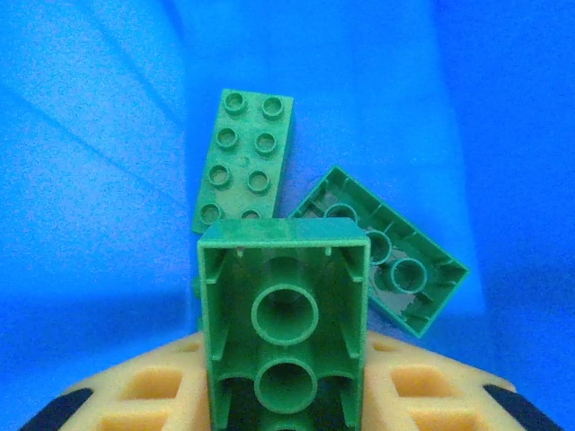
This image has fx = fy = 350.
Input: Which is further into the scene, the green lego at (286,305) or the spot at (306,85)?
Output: The spot at (306,85)
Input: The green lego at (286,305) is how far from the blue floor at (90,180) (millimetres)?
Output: 58 millimetres
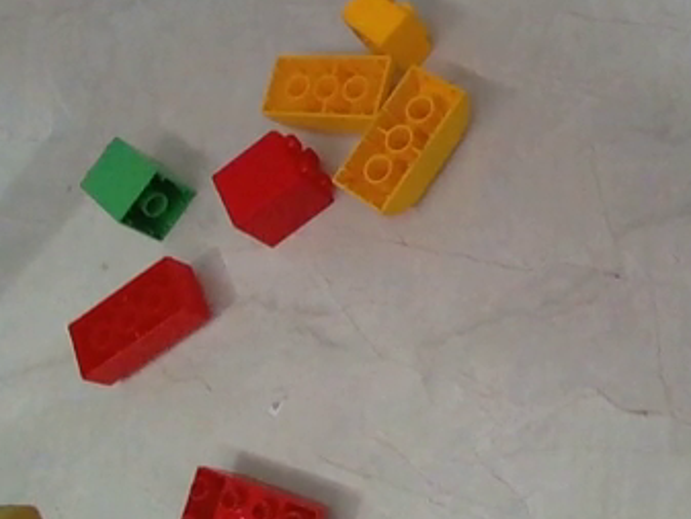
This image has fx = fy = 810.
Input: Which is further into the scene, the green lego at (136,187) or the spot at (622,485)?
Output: The green lego at (136,187)
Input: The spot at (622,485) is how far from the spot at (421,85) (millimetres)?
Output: 189 millimetres
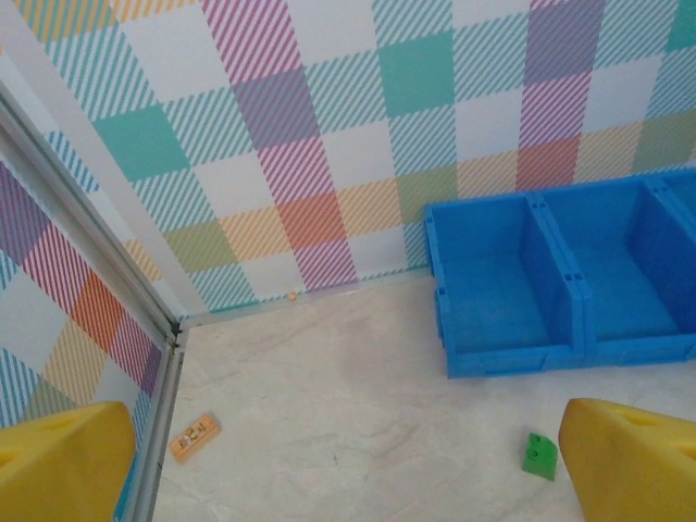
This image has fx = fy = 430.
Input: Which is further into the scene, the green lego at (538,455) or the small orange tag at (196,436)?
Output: The small orange tag
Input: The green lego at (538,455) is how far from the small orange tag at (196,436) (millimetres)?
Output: 406 millimetres
